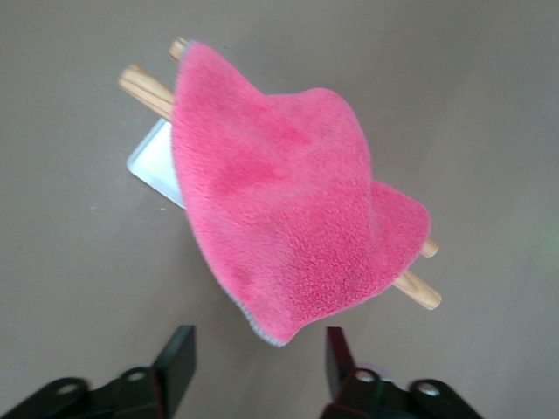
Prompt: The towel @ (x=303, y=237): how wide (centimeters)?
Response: 15.1 cm

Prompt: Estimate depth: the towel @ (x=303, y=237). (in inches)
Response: 6.4 in

